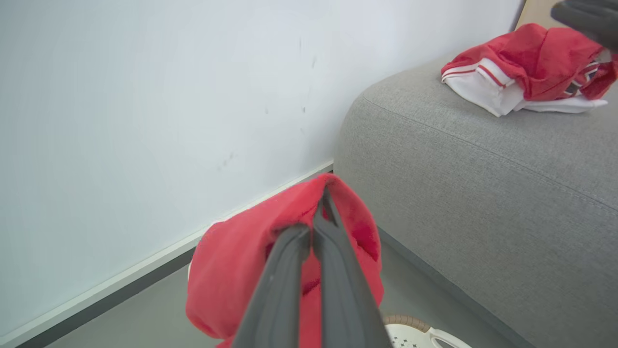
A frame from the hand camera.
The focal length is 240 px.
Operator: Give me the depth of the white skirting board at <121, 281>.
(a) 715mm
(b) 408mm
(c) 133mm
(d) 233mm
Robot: b
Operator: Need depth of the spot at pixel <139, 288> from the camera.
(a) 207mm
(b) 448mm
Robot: b
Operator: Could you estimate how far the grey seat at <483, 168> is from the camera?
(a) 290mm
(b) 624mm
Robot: a
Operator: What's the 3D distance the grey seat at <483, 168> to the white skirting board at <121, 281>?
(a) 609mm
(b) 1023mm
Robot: a
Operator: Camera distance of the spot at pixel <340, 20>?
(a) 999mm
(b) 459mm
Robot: b
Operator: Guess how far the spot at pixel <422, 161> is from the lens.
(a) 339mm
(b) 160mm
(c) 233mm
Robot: a
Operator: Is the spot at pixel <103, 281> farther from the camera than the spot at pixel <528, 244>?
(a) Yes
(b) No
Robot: a
